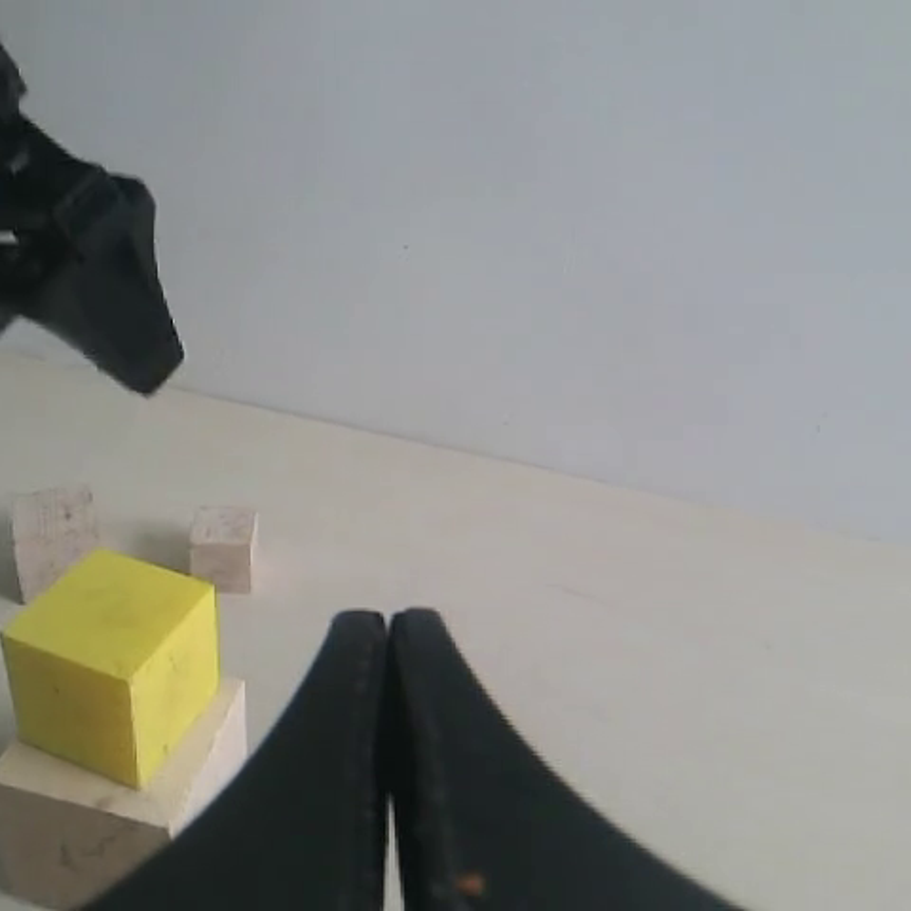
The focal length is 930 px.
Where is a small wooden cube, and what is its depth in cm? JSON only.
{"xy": [224, 530], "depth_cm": 59.4}
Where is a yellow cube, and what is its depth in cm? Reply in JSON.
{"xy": [111, 659], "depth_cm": 35.6}
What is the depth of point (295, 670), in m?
0.545
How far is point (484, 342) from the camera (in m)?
0.714
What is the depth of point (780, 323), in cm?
63.4
